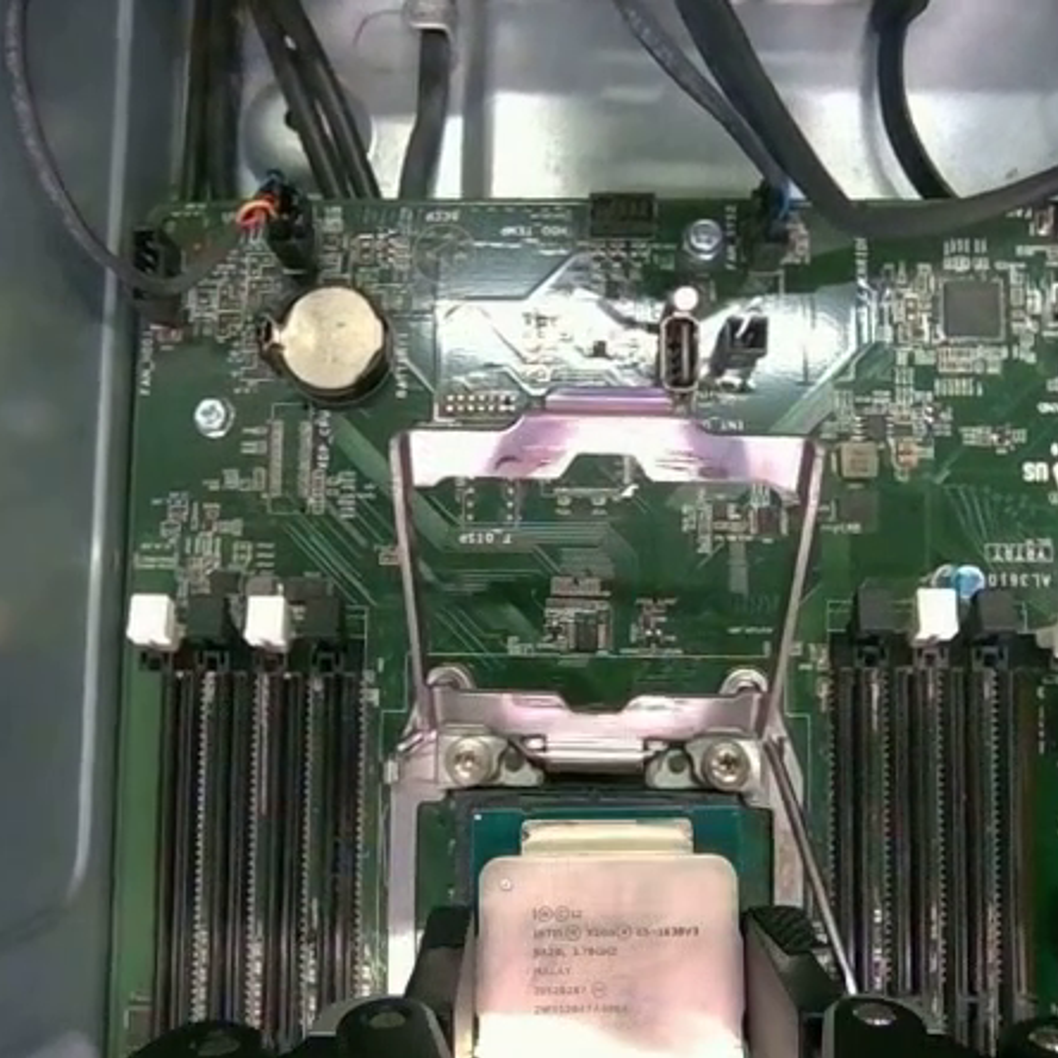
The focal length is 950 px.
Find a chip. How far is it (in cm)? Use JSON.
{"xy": [971, 299], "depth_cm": 18.1}
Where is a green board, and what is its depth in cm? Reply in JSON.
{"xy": [599, 584], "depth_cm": 17.9}
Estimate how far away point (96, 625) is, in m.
0.175
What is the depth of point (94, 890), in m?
0.172
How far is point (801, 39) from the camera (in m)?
0.200
